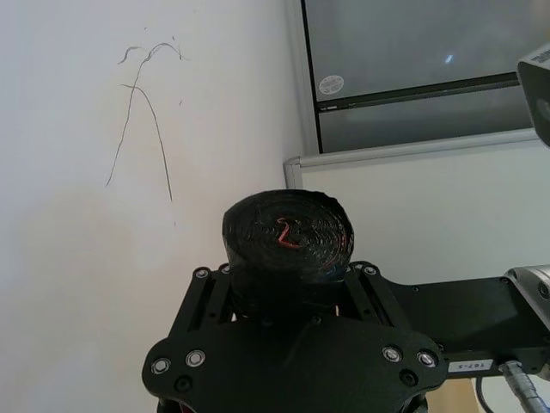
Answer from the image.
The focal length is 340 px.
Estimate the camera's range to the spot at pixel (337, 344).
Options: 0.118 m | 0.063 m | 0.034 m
0.118 m
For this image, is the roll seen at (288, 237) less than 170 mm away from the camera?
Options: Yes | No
Yes
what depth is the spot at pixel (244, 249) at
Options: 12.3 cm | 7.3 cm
12.3 cm
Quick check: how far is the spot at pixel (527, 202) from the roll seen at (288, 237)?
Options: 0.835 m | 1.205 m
0.835 m
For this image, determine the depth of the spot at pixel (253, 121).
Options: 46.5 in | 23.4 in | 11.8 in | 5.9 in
23.4 in
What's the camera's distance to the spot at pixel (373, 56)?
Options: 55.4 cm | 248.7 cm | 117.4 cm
117.4 cm
